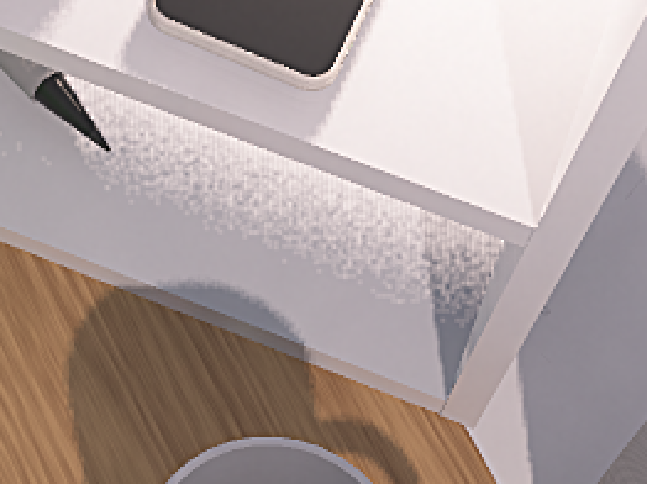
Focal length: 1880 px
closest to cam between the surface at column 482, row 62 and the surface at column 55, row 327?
The surface at column 482, row 62.
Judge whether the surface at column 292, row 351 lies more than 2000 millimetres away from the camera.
No.
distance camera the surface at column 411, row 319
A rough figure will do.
Around 764 millimetres.
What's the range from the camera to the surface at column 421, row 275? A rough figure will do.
Around 773 millimetres.
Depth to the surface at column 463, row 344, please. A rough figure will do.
Around 762 millimetres.
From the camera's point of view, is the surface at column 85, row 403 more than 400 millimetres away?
Yes.
